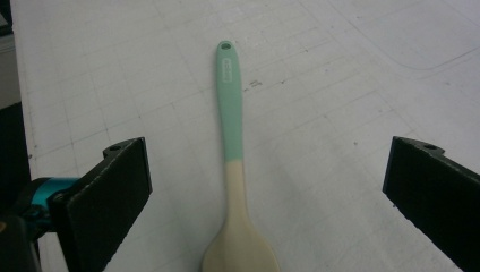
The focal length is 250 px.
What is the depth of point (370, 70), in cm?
19.8
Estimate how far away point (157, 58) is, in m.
0.203
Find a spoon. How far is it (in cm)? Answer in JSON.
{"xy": [239, 252], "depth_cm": 13.5}
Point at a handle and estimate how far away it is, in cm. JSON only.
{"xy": [229, 82], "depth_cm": 19.0}
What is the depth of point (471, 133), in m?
0.172
